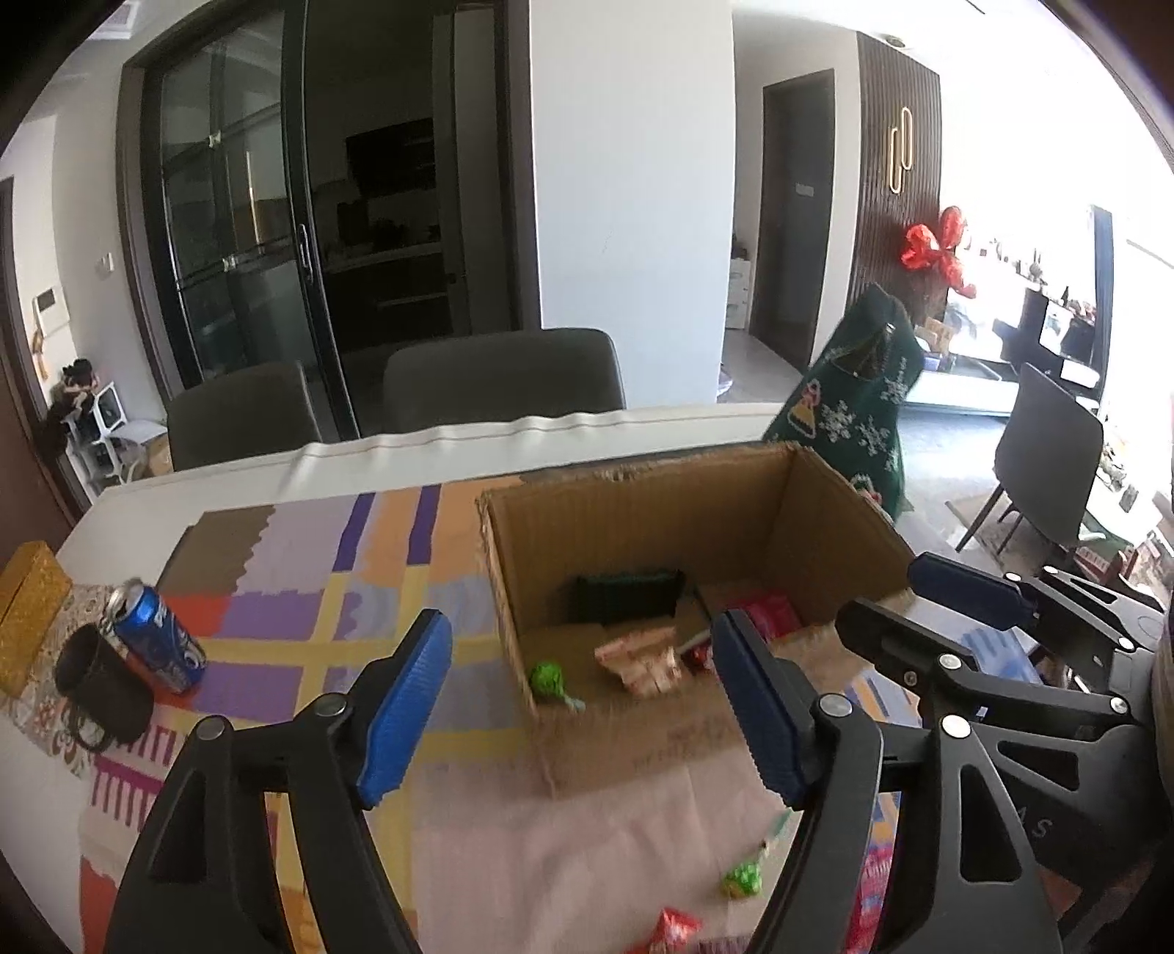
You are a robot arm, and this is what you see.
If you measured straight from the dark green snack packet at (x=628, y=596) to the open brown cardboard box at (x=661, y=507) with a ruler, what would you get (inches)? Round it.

Around 3 in

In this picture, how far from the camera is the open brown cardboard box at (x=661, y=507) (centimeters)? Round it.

Around 30 cm

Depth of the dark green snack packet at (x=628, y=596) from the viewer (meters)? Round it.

Around 0.33 m

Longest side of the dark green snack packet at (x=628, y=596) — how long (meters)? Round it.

Around 0.09 m

